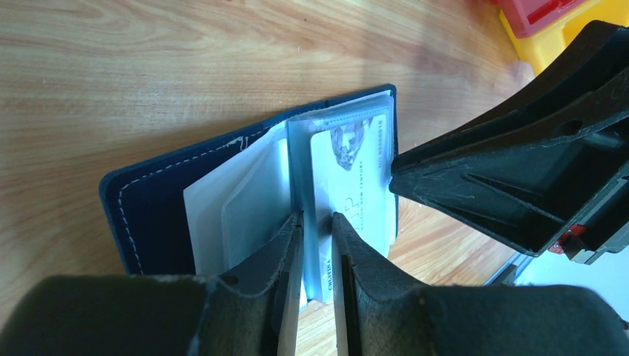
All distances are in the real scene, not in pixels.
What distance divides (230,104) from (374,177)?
84 millimetres

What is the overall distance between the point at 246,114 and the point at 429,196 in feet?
0.33

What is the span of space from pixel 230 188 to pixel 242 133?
0.070 feet

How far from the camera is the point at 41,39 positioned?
7.9cm

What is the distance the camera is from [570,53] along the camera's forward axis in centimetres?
15.5

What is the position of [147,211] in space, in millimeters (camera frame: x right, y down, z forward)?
(-56, 10, 104)

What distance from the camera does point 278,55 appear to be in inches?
5.04

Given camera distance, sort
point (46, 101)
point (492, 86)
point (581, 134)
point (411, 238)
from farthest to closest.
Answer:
point (492, 86), point (411, 238), point (581, 134), point (46, 101)

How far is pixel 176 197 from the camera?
109 mm

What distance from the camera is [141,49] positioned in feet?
0.31

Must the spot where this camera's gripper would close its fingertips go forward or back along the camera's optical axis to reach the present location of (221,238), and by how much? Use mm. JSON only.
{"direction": "back", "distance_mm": 27}

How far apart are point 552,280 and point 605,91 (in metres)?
0.74

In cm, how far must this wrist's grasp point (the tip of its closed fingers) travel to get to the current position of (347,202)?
1.8

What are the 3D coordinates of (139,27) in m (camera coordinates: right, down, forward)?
(-0.053, -0.045, 0.093)

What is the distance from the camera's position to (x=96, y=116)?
9.0cm

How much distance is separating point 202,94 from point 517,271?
65.2cm

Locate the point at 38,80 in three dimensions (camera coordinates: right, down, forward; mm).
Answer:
(-71, -25, 80)

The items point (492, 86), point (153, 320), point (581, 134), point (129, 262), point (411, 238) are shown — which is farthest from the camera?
point (492, 86)

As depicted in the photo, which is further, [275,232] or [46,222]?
[275,232]

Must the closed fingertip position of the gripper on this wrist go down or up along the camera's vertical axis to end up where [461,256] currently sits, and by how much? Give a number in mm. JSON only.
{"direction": "down", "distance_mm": 67}

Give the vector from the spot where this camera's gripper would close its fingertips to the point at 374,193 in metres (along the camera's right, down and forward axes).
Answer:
(0.030, -0.011, 0.022)

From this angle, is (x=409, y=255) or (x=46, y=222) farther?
(x=409, y=255)

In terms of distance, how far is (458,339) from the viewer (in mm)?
30

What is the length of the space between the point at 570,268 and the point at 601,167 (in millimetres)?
704

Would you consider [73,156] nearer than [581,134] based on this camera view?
Yes

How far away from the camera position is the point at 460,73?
24.7 centimetres

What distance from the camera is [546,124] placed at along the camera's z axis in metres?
0.14
